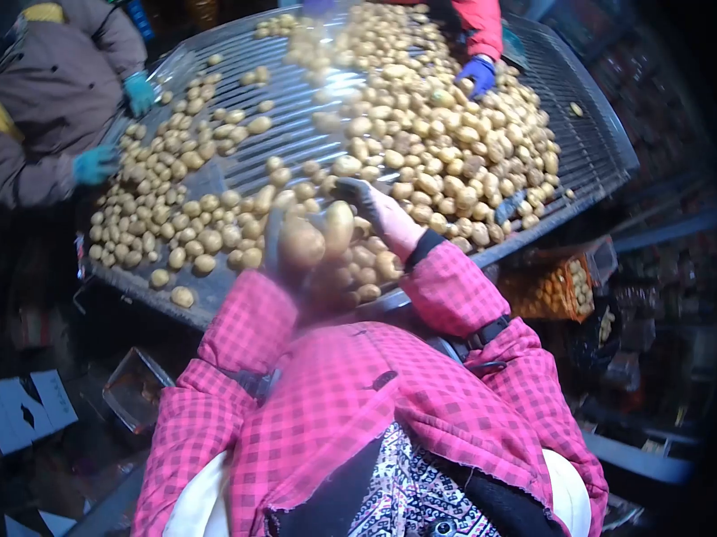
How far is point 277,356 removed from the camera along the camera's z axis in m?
0.347

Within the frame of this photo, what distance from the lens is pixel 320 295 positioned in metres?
0.529

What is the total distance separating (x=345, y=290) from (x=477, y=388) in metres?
0.371

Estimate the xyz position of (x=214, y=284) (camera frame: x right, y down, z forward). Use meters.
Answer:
(-0.304, 0.036, 0.531)

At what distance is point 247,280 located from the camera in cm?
33.5

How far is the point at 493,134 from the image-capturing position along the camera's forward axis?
1.850 ft

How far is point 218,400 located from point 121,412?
2.667 feet

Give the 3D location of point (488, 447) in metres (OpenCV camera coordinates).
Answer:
(0.083, 0.107, 0.129)

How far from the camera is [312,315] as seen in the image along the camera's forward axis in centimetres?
53.2

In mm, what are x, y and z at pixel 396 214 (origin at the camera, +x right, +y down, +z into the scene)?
(52, -72, 363)

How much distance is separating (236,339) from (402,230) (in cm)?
25.5

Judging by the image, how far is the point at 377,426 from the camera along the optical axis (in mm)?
145

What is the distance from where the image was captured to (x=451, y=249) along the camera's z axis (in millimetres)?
351

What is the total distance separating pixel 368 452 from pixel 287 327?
0.815 feet

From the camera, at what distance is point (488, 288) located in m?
0.337

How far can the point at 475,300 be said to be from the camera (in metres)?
0.328

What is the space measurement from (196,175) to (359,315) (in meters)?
0.508
